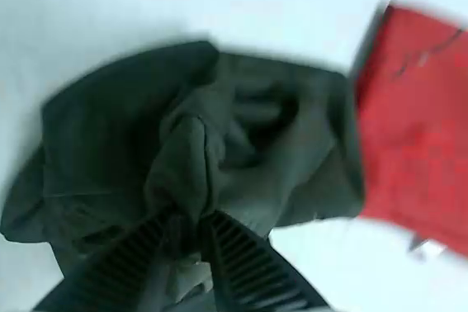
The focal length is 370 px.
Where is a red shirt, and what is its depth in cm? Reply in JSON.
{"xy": [415, 127], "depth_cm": 23.2}
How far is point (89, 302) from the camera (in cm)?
8.5
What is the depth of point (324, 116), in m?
0.21
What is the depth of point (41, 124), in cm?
21.9
